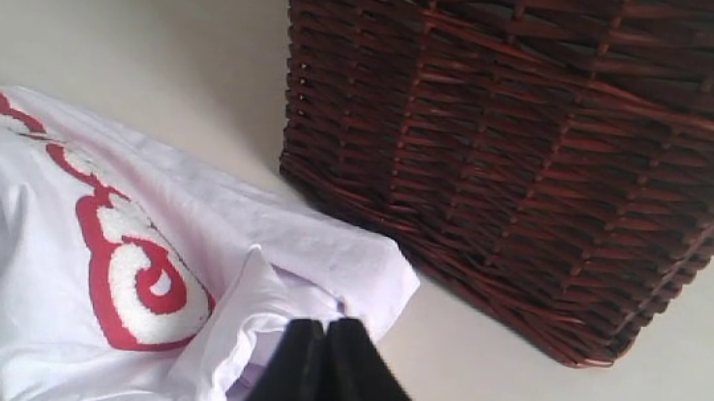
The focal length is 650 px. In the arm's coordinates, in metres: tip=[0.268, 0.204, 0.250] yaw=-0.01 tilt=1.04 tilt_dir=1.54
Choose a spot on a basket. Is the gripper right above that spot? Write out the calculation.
Basket: at (518, 64)
Going straight down, the gripper lands: below the picture
Error right in the picture ≈ 0.104 m
Error up in the picture ≈ 0.202 m
Picture right, in the arm's axes = (cos(yaw), sin(yaw)) = (cos(-0.01), sin(-0.01)) = (1.000, -0.010)
Picture up, in the arm's axes = (-sin(yaw), cos(yaw)) = (0.010, 1.000)
Move = error right · picture right + error up · picture up = 0.104 · (1.000, -0.010) + 0.202 · (0.010, 1.000) = (0.106, 0.201) m
Goal = tip + move = (0.268, 0.204) + (0.106, 0.201) = (0.374, 0.405) m
Distance to move = √(0.106² + 0.201²) = 0.227 m
Lined up (within 0.02 m)? 0.227 ≥ 0.02, so no
